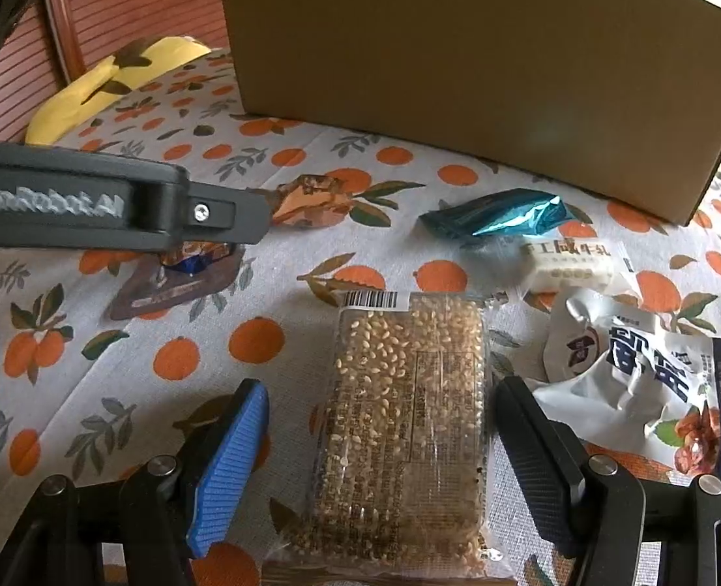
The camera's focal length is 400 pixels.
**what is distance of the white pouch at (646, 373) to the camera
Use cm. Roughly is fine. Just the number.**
10

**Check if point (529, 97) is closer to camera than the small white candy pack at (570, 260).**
No.

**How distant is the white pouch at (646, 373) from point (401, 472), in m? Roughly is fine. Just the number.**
0.08

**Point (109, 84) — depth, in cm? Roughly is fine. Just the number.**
50

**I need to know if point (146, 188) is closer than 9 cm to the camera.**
Yes.

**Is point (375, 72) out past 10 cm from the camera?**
Yes.

